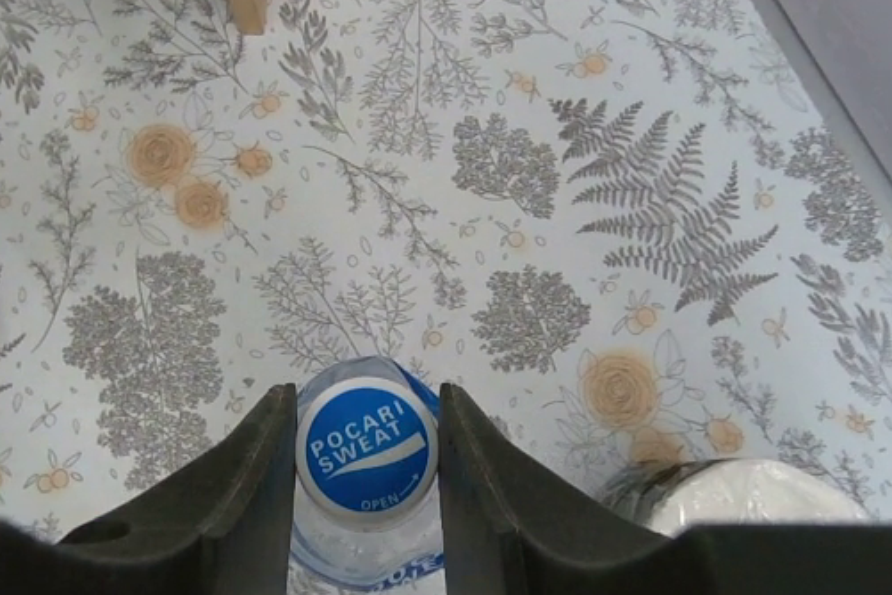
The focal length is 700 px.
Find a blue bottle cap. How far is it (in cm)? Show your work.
Location: (365, 433)
Opposite edges: (366, 378), (366, 528)
Size in pixels = 528 − 378 = 150 px
Physical size ≈ 2.7 cm
Depth = focal length × physical size ÷ size in pixels = 700 × 2.7 ÷ 150 = 12.6 cm
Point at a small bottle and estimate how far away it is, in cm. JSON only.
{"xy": [365, 505], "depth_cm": 12.5}
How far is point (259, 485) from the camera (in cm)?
9.0
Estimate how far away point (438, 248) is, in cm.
38.8
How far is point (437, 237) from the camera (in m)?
0.390
